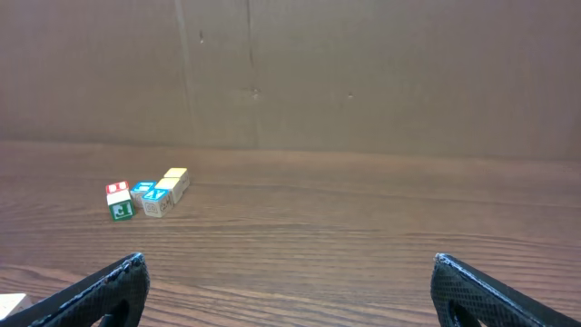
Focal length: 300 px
Question: Estimate the left/right move needed to align the gripper with the block seen at (156, 200). I need it in mm. Just the number. Use signs: + is right.
Answer: -190

Question: How much does the wrist need to advance for the fingertips to be even with the block seen at (156, 200)? I need it in mm. Just the number.
Answer: 287

